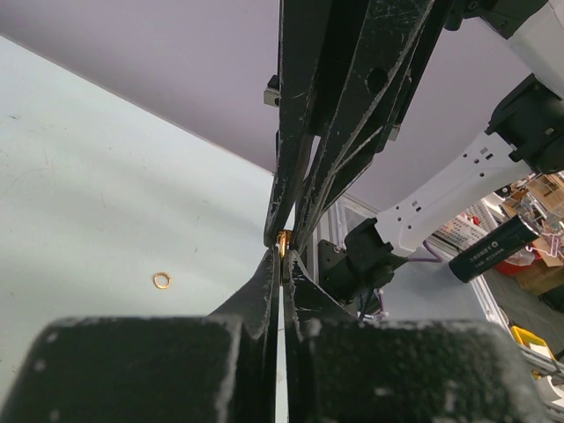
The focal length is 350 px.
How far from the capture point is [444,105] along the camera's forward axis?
695 mm

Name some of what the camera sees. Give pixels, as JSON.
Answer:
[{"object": "small gold ring", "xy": [284, 242]}]

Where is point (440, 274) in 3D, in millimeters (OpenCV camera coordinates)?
(378, 147, 836)

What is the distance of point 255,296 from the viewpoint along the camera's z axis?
0.09m

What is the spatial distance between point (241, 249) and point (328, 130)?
0.42 m

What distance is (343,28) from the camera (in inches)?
5.18

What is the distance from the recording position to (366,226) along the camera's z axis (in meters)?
0.52

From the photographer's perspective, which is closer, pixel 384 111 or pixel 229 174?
pixel 384 111

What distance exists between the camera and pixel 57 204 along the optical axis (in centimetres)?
42.5

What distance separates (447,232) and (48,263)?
885 millimetres

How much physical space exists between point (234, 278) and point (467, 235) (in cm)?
71.1

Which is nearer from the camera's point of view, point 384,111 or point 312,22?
point 312,22

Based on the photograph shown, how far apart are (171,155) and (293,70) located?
1.661 feet

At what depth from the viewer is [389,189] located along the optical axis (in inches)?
32.73

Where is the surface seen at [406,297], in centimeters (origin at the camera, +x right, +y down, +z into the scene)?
(24.6, 16.8, 69.3)

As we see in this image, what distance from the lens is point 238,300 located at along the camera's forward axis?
9.0 cm

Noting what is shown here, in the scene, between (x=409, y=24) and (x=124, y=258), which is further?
(x=124, y=258)

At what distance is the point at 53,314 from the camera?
346mm
